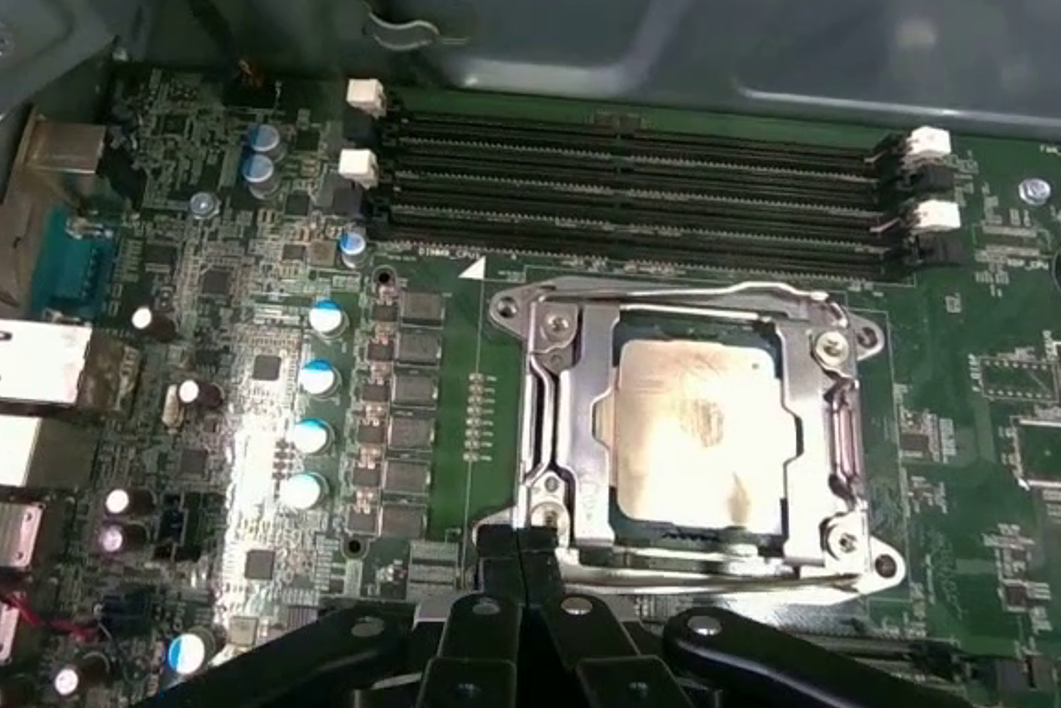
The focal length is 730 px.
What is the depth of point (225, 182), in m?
0.195
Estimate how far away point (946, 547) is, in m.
0.175
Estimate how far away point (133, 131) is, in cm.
19.8
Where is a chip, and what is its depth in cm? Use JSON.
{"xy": [405, 477], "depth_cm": 17.3}
